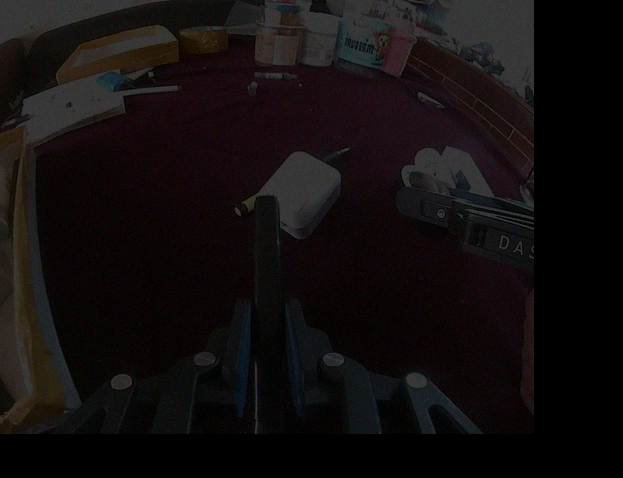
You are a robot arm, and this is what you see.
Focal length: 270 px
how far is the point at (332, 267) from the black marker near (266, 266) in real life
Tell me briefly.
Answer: Best guess: 6.7 cm.
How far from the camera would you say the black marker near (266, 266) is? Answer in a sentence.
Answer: The depth is 11.7 cm.
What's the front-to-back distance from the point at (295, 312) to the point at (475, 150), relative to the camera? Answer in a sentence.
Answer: The point at (475, 150) is 23.2 cm farther back.
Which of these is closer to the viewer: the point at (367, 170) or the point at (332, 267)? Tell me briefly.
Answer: The point at (332, 267).
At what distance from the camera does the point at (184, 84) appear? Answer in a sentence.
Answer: It's about 34.9 cm away.
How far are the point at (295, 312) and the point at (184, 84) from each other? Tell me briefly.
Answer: Just about 36.3 cm.
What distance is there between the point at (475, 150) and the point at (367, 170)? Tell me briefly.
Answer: 26.6 cm or so.
